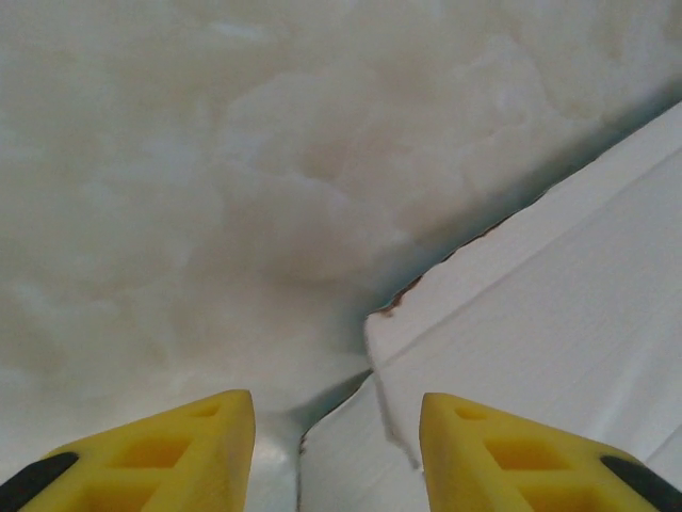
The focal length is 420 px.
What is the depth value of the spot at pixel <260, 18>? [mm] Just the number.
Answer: 103
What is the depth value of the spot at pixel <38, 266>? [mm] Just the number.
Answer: 91
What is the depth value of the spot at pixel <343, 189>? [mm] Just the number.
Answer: 120
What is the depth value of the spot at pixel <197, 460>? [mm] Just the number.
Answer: 63
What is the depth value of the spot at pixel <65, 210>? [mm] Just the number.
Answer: 91
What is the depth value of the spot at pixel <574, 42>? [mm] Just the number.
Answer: 151
